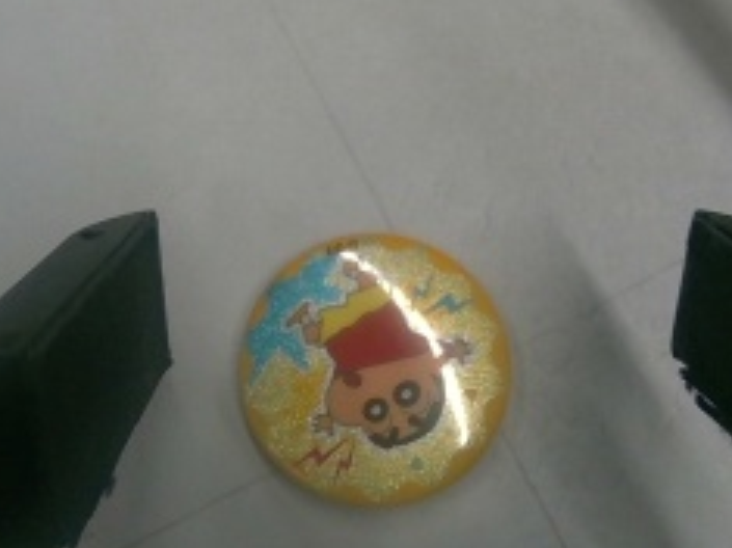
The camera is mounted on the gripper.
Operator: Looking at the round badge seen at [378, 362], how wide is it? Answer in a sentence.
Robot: For the round badge seen at [378, 362], the width is 4.3 centimetres.
